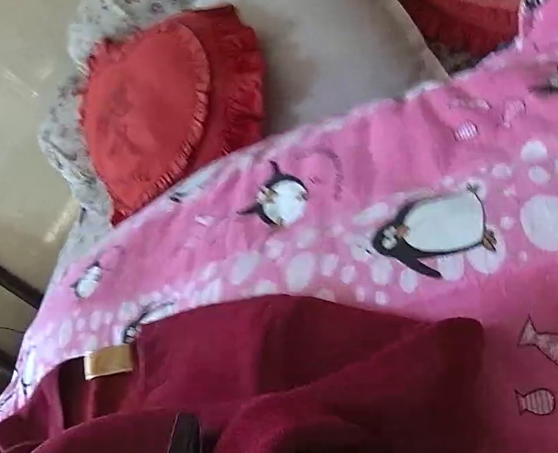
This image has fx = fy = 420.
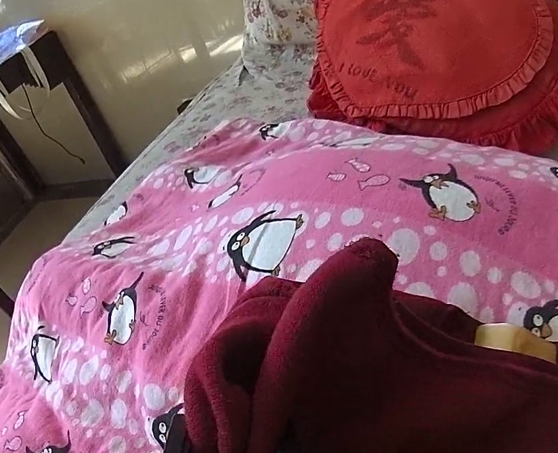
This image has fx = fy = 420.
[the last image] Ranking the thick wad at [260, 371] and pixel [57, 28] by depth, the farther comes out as pixel [57, 28].
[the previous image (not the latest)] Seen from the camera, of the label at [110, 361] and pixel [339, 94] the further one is pixel [339, 94].
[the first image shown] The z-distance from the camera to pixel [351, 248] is 18.3 centimetres.
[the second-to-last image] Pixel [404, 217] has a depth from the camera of 17.5 centimetres.
